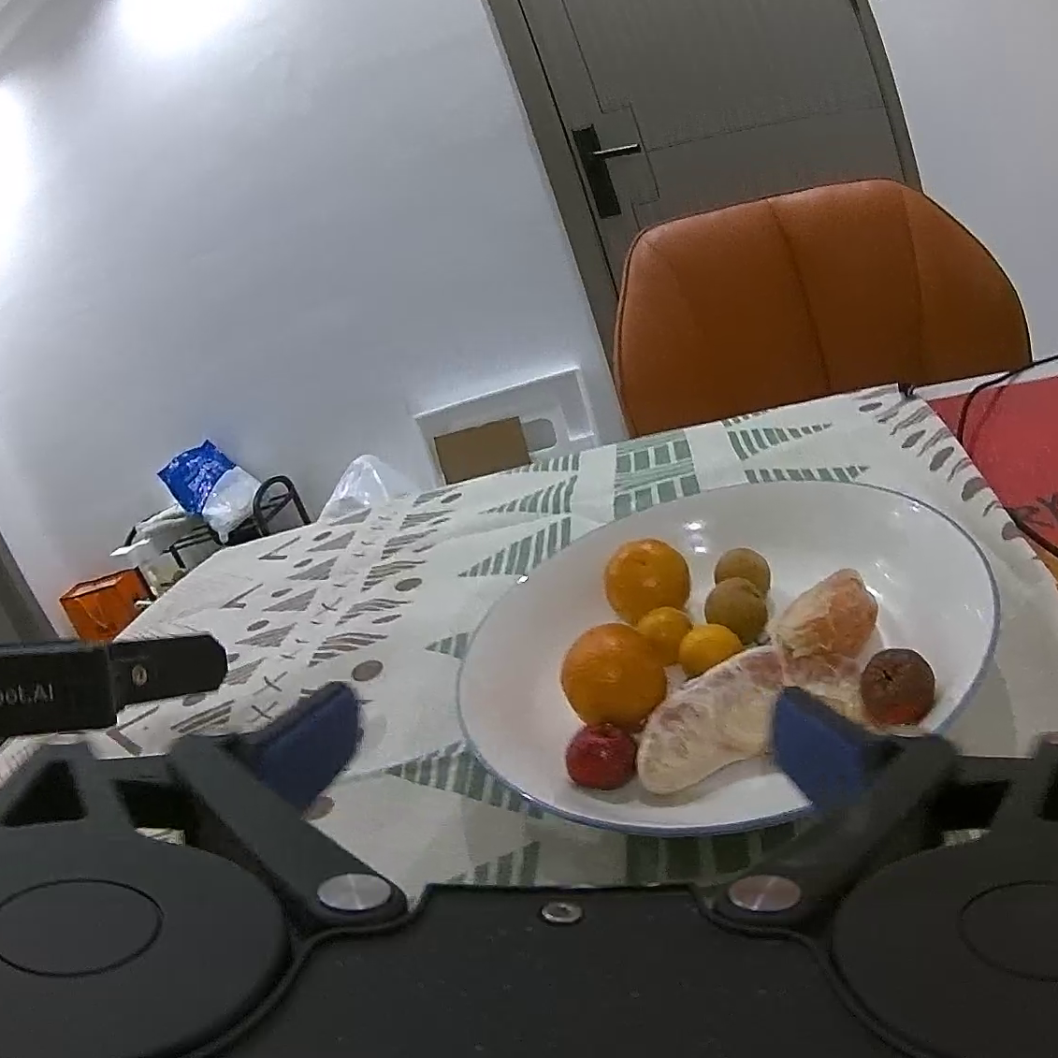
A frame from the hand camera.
What sign is the white plate at (923,567)'s horizontal offset from centre if rightward counts as positive, negative or positive?
Positive

Panning which way, left or right, would carry the white plate at (923,567) out of view before it ever reaches the centre?
Left

